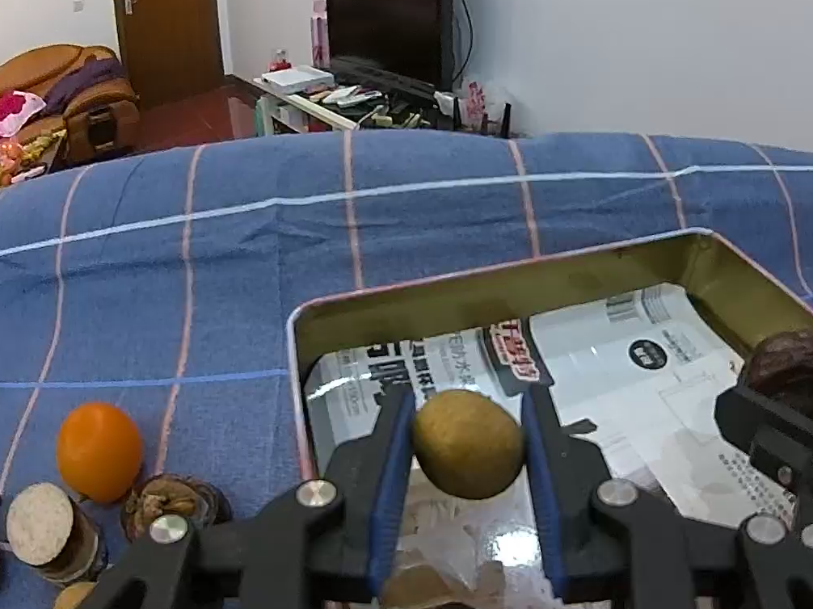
> To stretch a string straight from the camera to one object, which needs the shorter string, the television or the round yellow-brown fruit at pixel [469, 450]?
the round yellow-brown fruit
> Is it true that the part of the blue checked cloth at pixel [146, 286] is anywhere but the right half of the image?
yes
> Tearing strips off a print of this image starting at its top, which of the round yellow-brown fruit at pixel [469, 450] or the television is torn away first?
the television
> To get the television sharp after focusing on the round yellow-brown fruit at pixel [469, 450], would the focus have to move farther out?
yes
